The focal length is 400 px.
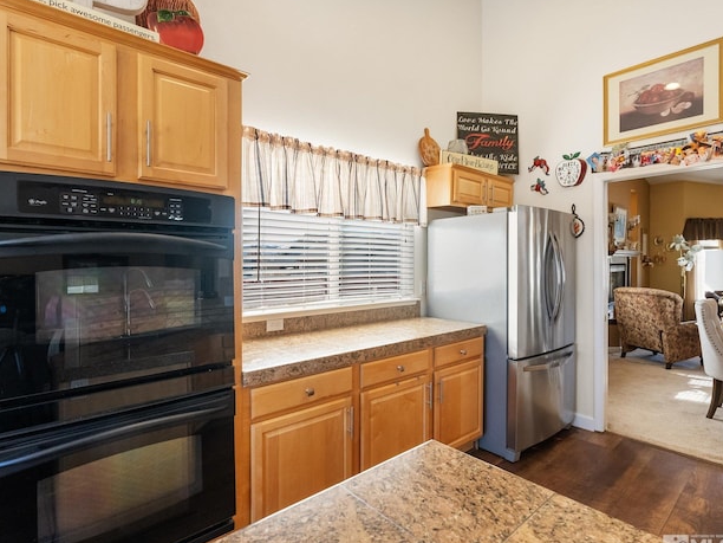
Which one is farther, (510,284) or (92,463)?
(510,284)

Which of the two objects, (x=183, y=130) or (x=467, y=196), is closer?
(x=183, y=130)

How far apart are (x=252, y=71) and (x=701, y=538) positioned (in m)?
3.53

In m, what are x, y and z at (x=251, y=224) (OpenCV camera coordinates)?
(-0.67, -0.28, 2.41)

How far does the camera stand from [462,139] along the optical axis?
148 inches

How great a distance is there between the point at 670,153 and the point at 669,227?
5.78 meters

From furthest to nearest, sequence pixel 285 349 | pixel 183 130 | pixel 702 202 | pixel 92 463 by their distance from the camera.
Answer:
pixel 702 202 → pixel 285 349 → pixel 183 130 → pixel 92 463

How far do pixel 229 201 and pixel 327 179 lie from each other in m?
1.13

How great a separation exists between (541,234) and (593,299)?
0.90 metres

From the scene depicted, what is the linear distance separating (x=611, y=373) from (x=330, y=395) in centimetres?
446

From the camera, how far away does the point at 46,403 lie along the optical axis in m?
1.26

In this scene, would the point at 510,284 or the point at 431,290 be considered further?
the point at 431,290

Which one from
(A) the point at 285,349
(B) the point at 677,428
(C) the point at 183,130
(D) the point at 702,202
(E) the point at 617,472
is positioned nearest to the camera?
(C) the point at 183,130

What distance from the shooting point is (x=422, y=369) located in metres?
2.53

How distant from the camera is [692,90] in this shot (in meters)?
2.92

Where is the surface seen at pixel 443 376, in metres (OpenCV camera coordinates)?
(0.54, 0.69, 2.65)

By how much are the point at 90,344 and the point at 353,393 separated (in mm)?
1262

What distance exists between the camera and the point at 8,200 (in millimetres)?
1214

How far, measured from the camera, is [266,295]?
2.54m

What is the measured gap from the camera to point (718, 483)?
8.51 ft

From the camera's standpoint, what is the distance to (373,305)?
3.14 m

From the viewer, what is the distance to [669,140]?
9.91ft

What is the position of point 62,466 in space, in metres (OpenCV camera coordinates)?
(-0.97, 0.63, 1.29)
